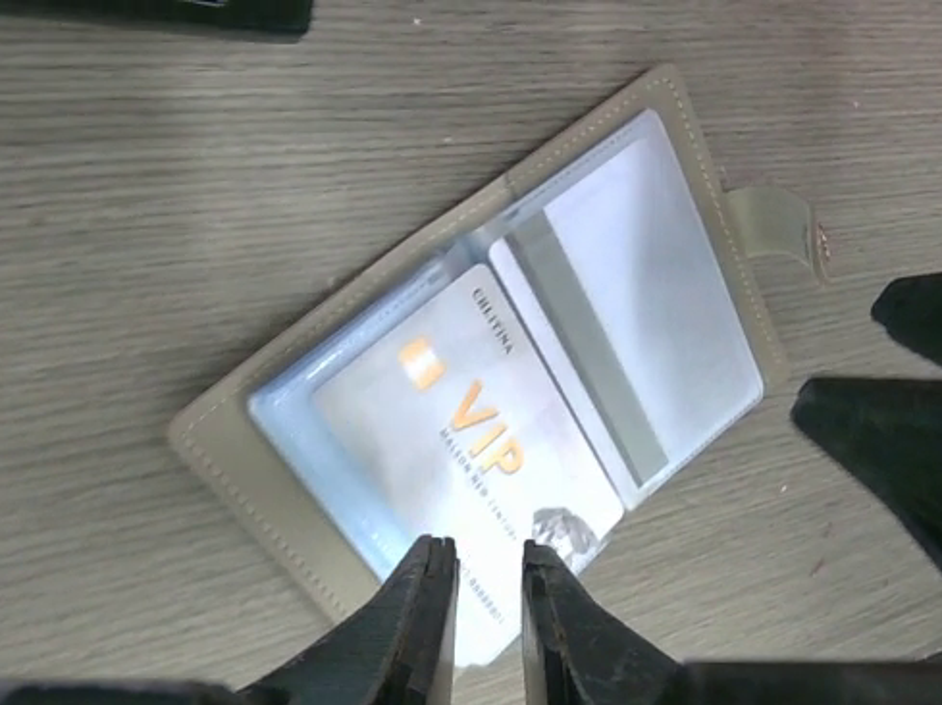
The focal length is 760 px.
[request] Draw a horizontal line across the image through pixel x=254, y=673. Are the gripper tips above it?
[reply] yes
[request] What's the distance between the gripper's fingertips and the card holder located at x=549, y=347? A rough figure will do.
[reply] approximately 7 cm
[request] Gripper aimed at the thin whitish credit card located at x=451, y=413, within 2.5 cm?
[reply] yes
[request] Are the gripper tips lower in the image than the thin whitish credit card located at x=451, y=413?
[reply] yes
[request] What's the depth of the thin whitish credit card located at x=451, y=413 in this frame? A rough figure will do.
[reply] approximately 19 cm
